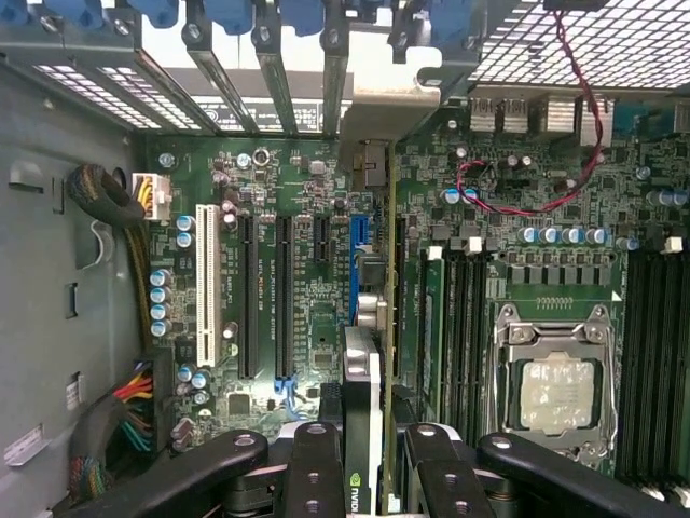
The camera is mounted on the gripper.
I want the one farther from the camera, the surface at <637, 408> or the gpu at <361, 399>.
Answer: The surface at <637, 408> is the more distant one.
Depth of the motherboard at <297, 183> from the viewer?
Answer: It's roughly 23.5 cm from the lens.
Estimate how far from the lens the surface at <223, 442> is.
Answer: Around 9.7 cm.
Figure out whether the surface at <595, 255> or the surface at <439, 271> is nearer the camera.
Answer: The surface at <439, 271> is nearer.
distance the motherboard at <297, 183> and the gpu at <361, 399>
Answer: Close to 14.3 cm.
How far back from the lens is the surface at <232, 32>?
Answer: Around 12.1 cm.
